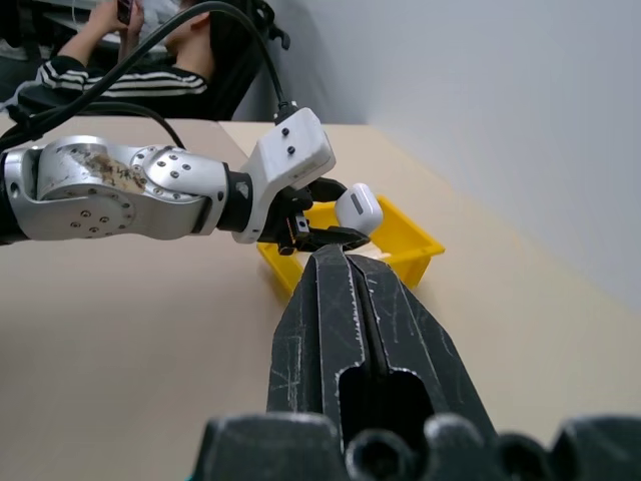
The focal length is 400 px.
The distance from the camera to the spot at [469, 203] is 73 centimetres.
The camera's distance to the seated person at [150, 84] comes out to 108 centimetres.
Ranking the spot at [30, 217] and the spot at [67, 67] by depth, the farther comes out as the spot at [67, 67].
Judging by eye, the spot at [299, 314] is 7 centimetres from the camera.
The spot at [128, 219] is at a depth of 27 centimetres.
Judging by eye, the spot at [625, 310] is 54 centimetres from the camera.
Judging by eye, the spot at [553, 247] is 61 centimetres from the camera.
